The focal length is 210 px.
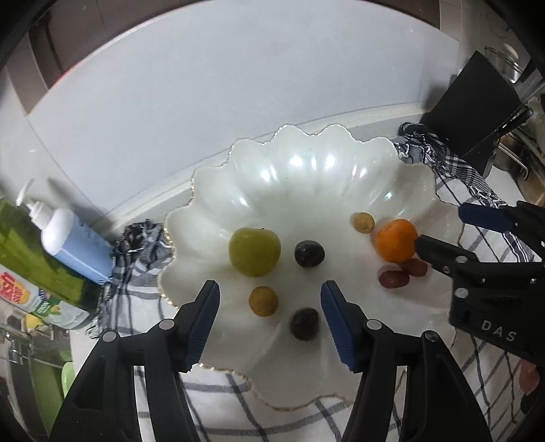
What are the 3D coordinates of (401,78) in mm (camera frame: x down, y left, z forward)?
(-263, -226, 232)

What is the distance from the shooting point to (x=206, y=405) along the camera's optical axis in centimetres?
14.3

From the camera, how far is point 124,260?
224mm

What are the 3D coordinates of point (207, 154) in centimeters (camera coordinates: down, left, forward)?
(-9.5, 7.7, 23.8)

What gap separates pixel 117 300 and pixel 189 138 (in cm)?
22.0

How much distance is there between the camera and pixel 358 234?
0.21 meters

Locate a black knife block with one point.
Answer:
[477, 101]

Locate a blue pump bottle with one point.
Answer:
[68, 238]

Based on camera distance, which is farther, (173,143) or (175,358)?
(173,143)

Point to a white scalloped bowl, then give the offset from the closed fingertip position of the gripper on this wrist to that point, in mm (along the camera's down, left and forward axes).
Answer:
[306,177], offset (-101, -45, 117)

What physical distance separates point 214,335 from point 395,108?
1.414 ft

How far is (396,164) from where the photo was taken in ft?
0.66

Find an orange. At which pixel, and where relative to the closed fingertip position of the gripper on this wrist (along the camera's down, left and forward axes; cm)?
(396, 240), offset (-2.6, -11.5, 3.4)

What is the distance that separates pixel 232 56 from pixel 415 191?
240 mm

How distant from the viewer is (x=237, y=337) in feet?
0.50

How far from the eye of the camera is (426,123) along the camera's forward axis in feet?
0.93

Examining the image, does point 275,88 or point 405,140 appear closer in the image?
point 275,88

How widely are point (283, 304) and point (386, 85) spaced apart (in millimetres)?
356

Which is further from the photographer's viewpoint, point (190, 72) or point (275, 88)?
point (275, 88)

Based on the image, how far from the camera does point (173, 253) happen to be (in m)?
0.17

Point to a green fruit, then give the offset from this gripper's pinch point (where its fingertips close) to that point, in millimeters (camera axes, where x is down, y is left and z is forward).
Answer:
[254,251], offset (-17, 13, 46)

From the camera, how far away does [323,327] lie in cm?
16.5
